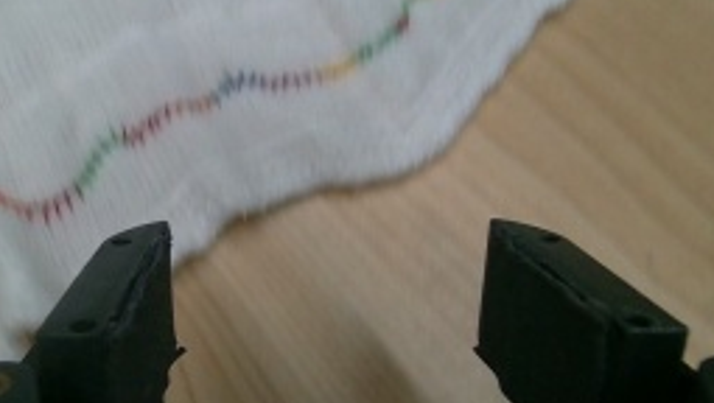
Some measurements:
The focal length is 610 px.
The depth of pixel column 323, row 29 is 6.2 inches.
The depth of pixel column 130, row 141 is 5.2 inches.
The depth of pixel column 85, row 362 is 2.4 inches.
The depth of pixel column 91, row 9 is 5.7 inches.
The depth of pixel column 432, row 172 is 5.8 inches.
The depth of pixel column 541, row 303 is 3.3 inches.
